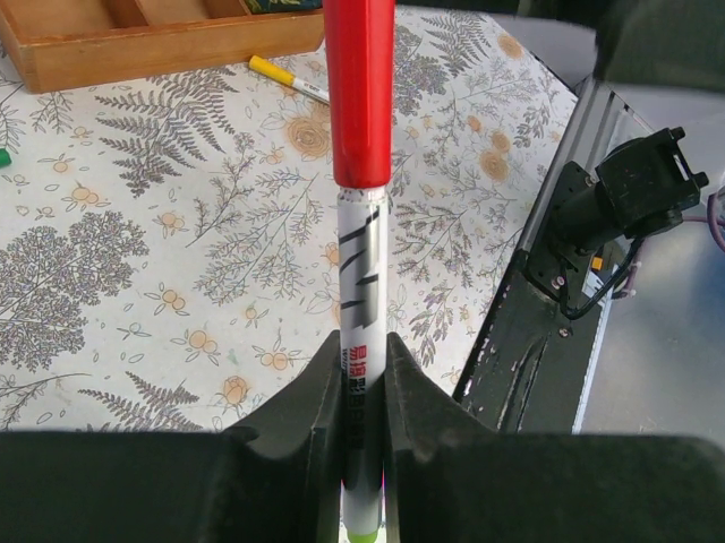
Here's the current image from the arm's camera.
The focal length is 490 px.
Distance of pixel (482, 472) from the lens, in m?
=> 0.032 m from the camera.
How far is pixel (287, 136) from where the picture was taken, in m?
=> Close to 0.442 m.
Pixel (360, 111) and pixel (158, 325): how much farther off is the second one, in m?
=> Close to 0.256 m.
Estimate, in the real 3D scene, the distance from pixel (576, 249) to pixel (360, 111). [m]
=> approx 0.516 m
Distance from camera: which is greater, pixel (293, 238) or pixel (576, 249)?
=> Farther: pixel (576, 249)
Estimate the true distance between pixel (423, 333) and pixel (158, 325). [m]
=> Somewhere around 0.215 m.
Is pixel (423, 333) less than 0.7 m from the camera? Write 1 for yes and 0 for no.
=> 1
